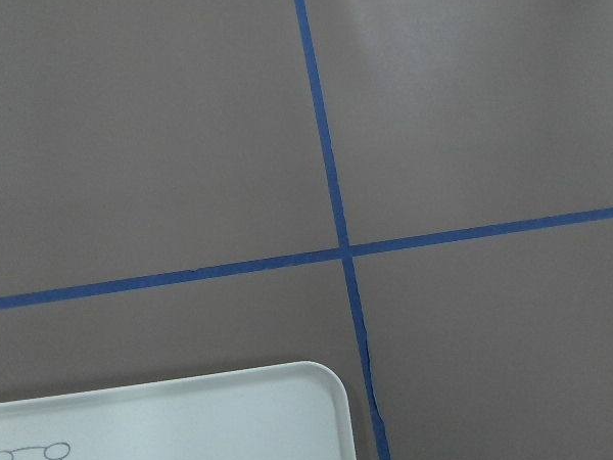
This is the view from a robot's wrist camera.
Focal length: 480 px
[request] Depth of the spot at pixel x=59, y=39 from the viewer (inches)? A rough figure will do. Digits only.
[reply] 18
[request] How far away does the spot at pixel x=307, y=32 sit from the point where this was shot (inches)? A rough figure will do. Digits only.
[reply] 19
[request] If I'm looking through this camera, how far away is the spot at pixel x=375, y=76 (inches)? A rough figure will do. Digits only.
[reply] 18
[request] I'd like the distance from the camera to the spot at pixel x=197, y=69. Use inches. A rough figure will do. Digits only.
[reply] 18
